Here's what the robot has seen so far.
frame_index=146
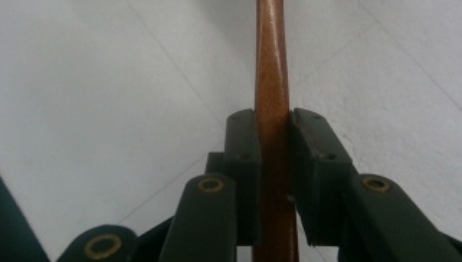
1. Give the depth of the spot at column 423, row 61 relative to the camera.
14.3 centimetres
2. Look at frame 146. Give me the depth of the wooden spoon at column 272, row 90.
9.9 centimetres
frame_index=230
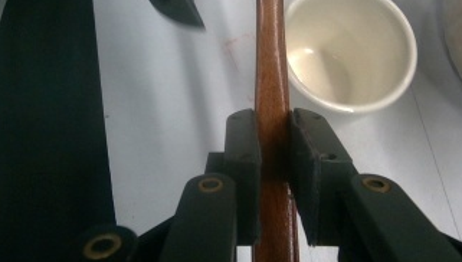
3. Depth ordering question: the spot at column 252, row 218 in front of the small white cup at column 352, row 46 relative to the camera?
yes
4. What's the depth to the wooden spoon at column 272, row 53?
10.0 centimetres
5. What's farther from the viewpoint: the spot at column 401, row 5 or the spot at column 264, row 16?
the spot at column 401, row 5
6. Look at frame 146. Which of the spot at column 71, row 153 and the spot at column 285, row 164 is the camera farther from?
the spot at column 71, row 153
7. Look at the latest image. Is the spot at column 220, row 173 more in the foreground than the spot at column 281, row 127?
yes
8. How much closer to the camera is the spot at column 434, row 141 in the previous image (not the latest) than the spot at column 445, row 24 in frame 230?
5.1 centimetres
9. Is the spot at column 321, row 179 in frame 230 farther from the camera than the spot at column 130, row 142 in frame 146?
no
